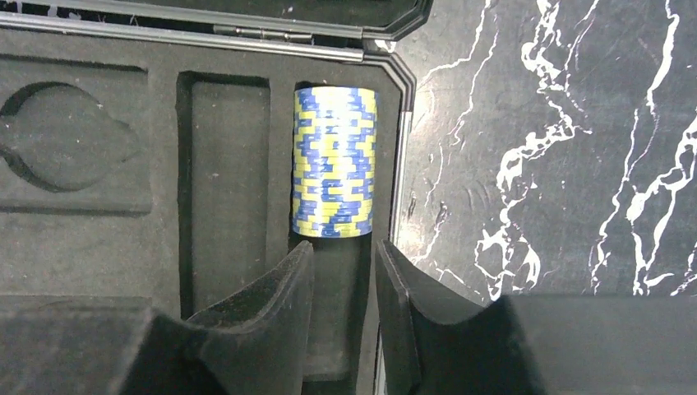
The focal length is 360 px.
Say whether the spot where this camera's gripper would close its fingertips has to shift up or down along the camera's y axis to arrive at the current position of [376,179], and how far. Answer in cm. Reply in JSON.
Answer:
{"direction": "up", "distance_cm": 3.0}

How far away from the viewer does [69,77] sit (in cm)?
16.1

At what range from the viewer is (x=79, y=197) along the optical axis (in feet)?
0.554

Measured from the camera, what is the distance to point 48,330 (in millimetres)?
32

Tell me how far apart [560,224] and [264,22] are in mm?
233

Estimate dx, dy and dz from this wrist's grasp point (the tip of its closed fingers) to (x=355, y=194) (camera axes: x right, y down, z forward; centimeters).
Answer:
(0.5, -2.2, 1.2)

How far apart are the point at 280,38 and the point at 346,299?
141mm

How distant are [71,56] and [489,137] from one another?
0.749ft

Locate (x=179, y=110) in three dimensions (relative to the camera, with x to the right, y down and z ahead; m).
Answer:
(-0.078, -0.041, 0.162)

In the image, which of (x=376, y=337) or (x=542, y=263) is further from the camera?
(x=542, y=263)

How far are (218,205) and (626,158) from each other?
0.276m

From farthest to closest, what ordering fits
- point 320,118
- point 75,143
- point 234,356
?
point 75,143
point 320,118
point 234,356

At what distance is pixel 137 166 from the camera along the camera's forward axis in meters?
0.171

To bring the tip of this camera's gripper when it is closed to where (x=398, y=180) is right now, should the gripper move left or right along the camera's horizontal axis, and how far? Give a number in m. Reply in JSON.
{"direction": "right", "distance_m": 0.026}

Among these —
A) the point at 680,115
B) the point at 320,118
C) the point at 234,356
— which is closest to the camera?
the point at 234,356

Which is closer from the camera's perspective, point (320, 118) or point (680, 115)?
point (320, 118)

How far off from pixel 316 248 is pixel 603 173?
8.27 inches

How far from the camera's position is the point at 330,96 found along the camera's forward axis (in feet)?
0.498

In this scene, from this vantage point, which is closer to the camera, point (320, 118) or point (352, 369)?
point (320, 118)

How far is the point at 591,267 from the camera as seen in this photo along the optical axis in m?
0.263

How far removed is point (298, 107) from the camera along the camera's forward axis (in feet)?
0.526

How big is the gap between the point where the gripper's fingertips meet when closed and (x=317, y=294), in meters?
0.067

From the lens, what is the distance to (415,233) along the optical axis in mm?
241

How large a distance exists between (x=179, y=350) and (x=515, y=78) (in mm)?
250

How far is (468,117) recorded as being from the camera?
23.1cm

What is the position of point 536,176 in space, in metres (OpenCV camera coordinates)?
(0.129, -0.017, 0.244)

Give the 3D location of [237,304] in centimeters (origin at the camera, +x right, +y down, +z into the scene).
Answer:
(-2.5, 2.3, 8.0)
